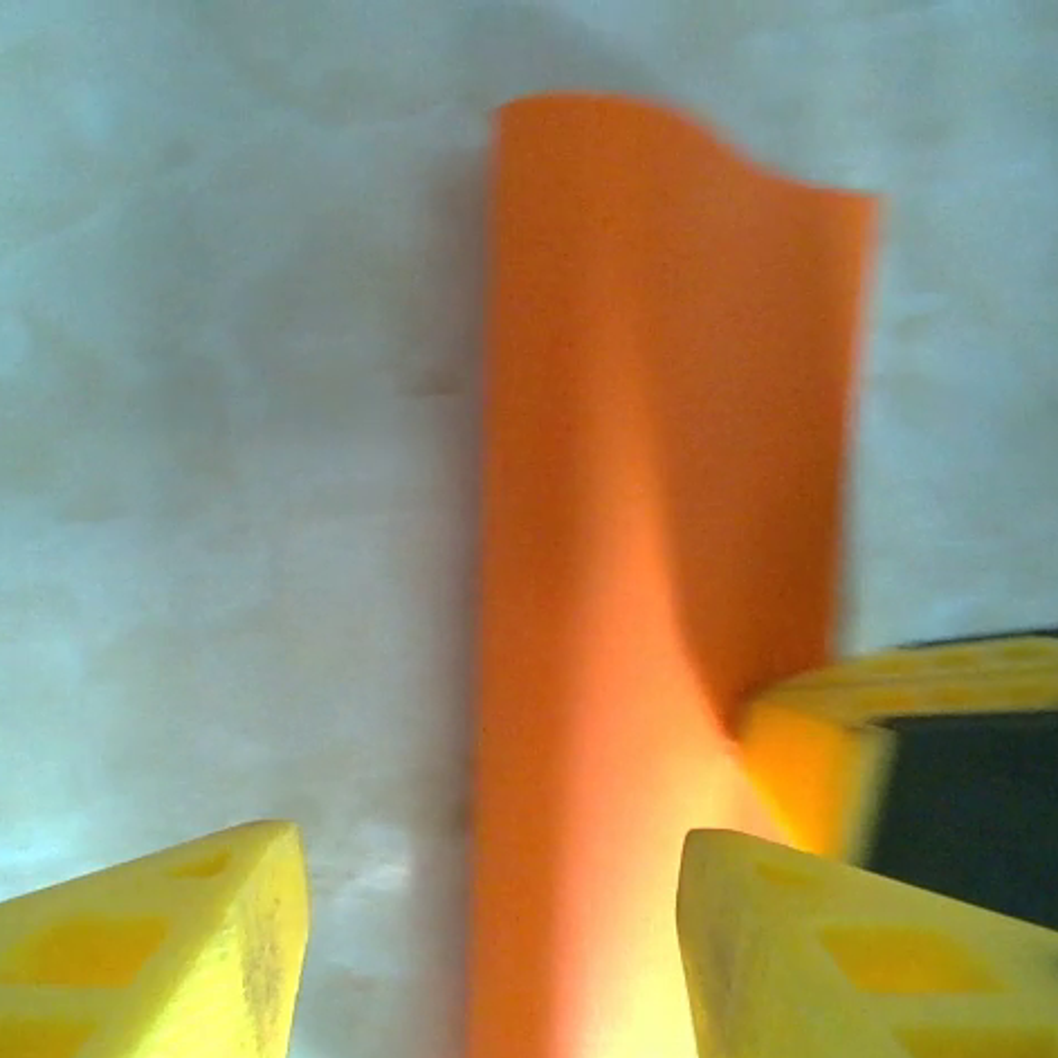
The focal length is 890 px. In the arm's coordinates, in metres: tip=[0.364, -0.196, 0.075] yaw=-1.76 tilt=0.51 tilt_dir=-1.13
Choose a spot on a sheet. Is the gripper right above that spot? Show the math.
Sheet: pixel (659, 450)
Going straight down, the gripper lands at: (343, 695)
Gap right in the image ≈ 0.057 m
Gap up in the image ≈ 0.041 m
Image right, in the arm's axes = (cos(yaw), sin(yaw)) = (cos(-1.76), sin(-1.76)) = (-0.188, -0.982)
Image up, in the arm's axes = (-sin(yaw), cos(yaw)) = (0.982, -0.188)
Move = gap right × image right + gap up × image up = 0.057 × (-0.188, -0.982) + 0.041 × (0.982, -0.188) = (0.030, -0.064) m
Target = tip + move = (0.364, -0.196) + (0.030, -0.064) = (0.394, -0.260) m
Distance to move = √(0.030² + (-0.064)²) = 0.071 m
Lined up (within 0.02 m)? 0.071 ≥ 0.02, so no
